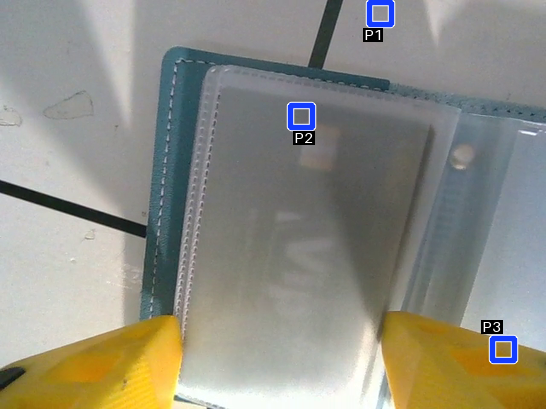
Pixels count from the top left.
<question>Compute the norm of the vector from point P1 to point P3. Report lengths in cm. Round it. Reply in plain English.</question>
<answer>Around 8cm, point to point.</answer>
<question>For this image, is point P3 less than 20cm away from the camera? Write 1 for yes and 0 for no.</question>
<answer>1</answer>
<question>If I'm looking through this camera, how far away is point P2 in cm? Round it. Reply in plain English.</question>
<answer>8cm or so.</answer>
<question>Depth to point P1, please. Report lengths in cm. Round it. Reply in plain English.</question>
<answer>The depth is 9cm.</answer>
